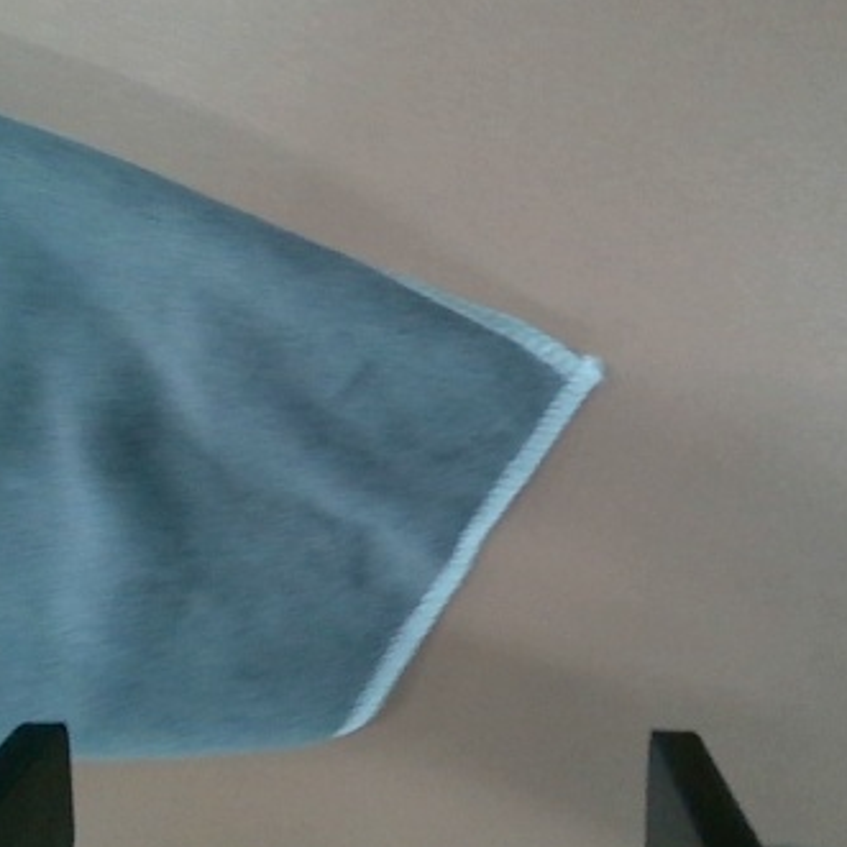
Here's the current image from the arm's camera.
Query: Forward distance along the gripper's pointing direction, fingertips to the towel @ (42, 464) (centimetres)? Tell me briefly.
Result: Roughly 11.6 centimeters ahead of the tips.
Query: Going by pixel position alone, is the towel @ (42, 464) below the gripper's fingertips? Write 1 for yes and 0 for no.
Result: 0.
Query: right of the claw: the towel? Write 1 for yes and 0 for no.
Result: 0
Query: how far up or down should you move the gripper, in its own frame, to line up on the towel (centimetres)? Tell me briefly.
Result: 2.7 centimeters up in the tool frame.
